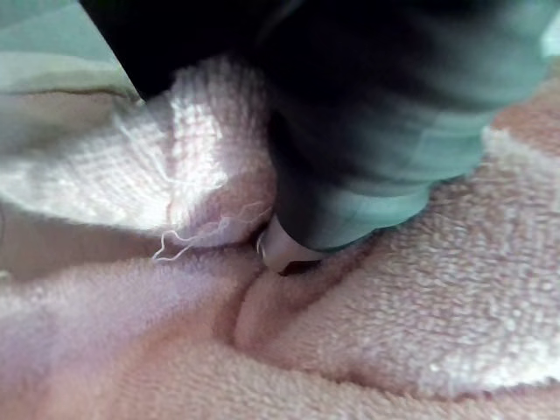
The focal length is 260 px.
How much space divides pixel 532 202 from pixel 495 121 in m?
0.028

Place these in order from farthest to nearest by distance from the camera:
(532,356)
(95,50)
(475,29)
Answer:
(95,50)
(532,356)
(475,29)

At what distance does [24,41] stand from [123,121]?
0.566 ft

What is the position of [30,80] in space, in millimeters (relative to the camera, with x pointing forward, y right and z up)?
(147, -148, 81)

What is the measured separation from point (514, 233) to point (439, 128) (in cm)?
3.6

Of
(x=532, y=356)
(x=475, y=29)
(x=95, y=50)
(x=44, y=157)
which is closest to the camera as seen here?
(x=475, y=29)

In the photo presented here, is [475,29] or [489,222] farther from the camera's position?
[489,222]

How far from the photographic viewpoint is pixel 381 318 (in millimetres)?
61

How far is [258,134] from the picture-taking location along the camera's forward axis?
73 millimetres

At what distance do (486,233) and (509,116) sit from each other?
0.040 m

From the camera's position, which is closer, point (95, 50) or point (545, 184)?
point (545, 184)

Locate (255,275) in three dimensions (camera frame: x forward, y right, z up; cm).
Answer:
(8.7, -1.0, -1.9)

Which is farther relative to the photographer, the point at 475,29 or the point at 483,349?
the point at 483,349

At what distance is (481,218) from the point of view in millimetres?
63

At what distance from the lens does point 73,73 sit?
15.2 cm

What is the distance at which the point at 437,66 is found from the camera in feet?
0.118

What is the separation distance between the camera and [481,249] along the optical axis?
0.201ft

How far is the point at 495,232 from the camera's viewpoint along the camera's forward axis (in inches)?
2.41

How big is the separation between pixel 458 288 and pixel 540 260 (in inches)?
0.72

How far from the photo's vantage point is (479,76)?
0.036 meters

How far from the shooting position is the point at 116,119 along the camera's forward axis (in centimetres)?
6.9

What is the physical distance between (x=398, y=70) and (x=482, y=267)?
49 mm

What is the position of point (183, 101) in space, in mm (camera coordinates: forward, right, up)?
(69, -27, 31)
